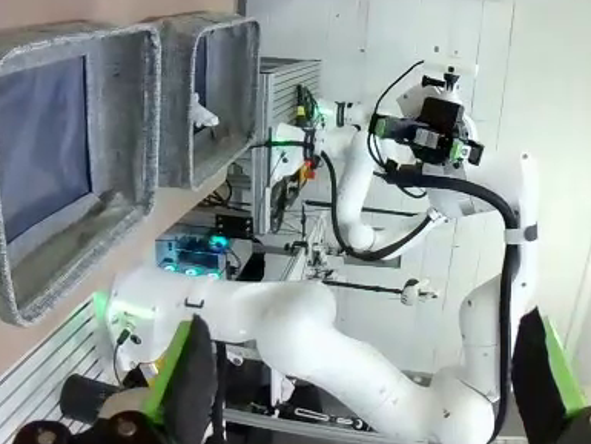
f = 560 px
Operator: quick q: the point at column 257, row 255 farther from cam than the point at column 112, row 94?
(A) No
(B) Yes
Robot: B
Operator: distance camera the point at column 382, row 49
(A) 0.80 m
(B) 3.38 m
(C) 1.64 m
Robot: B
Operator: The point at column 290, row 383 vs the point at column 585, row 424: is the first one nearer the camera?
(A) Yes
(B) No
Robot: B
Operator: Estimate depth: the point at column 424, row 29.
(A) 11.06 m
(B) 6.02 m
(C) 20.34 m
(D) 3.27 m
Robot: D
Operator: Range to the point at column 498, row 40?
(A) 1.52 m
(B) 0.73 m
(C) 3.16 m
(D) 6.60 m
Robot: C
